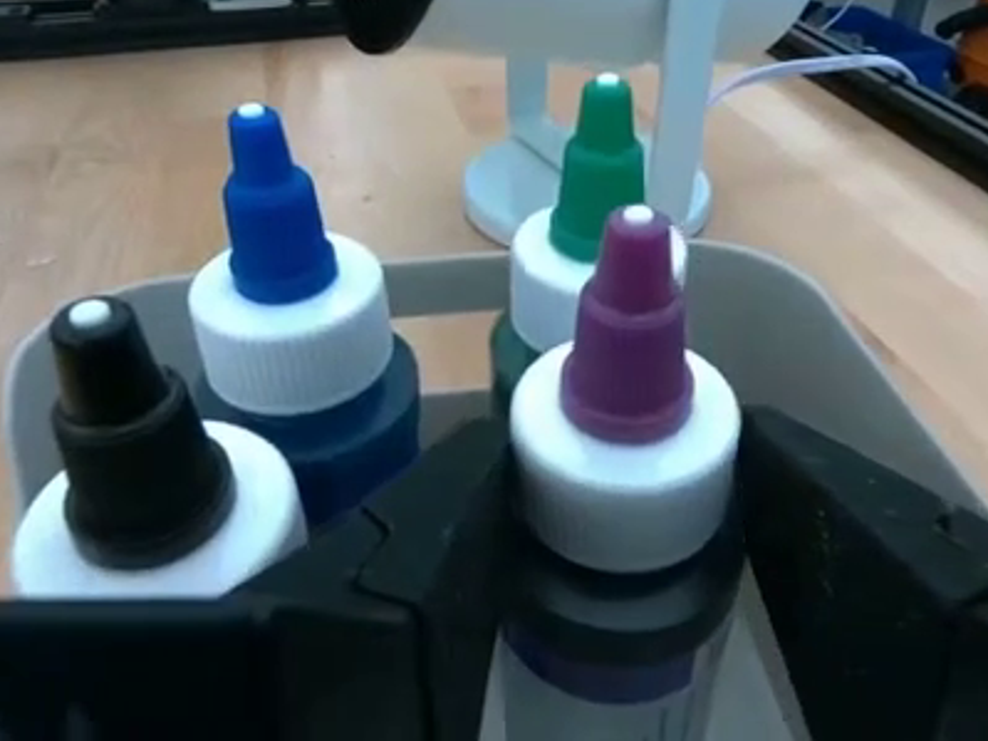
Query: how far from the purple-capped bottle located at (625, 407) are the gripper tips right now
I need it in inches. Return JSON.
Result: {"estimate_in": 0.8}
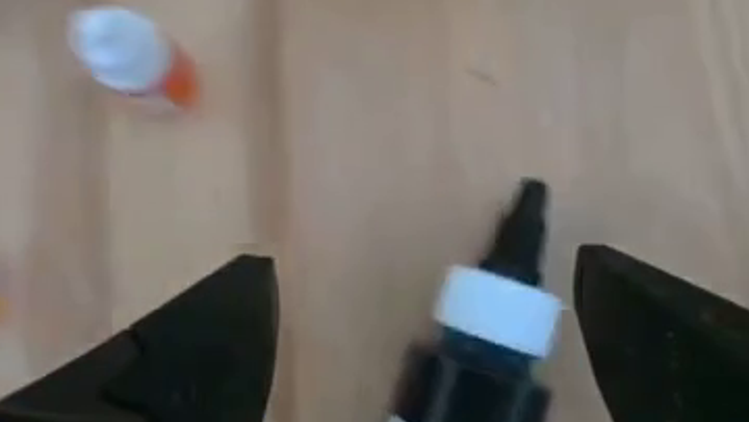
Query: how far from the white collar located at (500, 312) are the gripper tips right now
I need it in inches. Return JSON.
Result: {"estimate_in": 2.1}
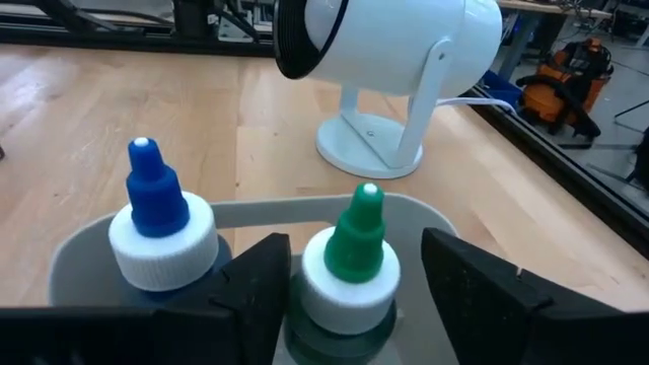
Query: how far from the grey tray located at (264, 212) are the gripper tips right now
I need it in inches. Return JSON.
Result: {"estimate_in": 1.7}
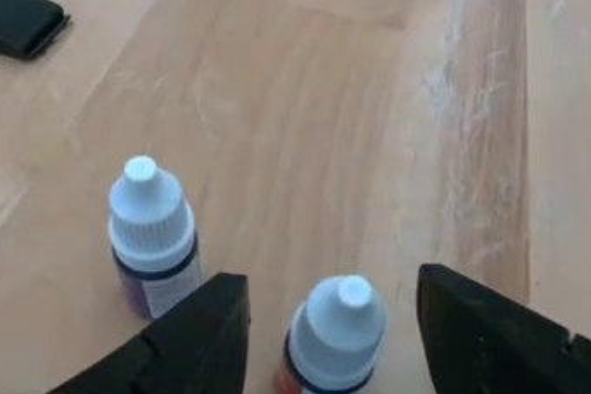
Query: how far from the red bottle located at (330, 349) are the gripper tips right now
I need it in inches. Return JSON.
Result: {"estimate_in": 0.6}
